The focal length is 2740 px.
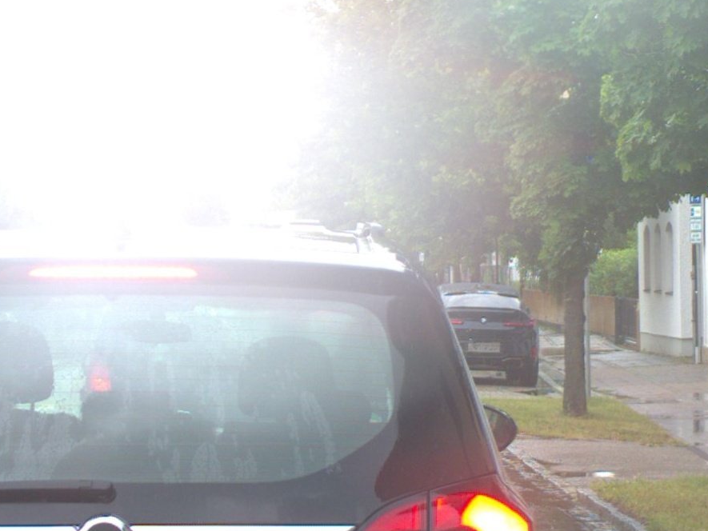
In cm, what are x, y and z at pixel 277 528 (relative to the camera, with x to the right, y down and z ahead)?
(-14, 48, 502)

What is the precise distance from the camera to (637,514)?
17.9 meters

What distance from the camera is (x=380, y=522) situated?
508 cm

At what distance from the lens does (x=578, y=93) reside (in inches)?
1299

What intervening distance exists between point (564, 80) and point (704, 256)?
87.6ft

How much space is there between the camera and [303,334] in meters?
5.10

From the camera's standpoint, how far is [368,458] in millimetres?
5164

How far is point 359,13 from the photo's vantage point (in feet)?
186

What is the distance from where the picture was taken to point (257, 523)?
200 inches

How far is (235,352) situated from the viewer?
198 inches

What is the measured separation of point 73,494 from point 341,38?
52.0 metres

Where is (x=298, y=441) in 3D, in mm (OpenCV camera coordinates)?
(-104, 324, 5087)

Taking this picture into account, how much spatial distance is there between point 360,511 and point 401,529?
0.27 feet

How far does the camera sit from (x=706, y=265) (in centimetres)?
5525

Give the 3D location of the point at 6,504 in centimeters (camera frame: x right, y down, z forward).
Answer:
(-64, 43, 500)
